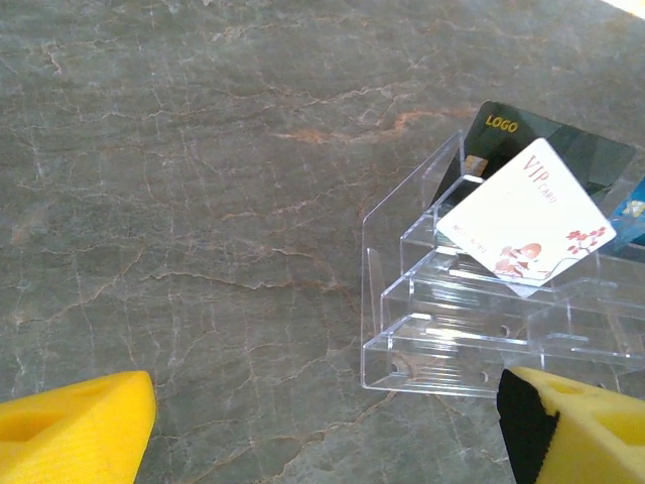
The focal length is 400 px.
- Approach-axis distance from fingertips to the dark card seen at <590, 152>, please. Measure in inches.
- 4.5 in.
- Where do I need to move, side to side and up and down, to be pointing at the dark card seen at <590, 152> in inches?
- 4.8 in right; 1.2 in up.
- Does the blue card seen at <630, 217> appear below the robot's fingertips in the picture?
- No.
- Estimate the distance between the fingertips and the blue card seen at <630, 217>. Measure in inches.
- 7.9 in.
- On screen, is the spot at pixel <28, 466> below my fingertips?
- Yes.
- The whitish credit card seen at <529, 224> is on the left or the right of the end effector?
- Right.
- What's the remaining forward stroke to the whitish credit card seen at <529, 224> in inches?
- 4.0 in.
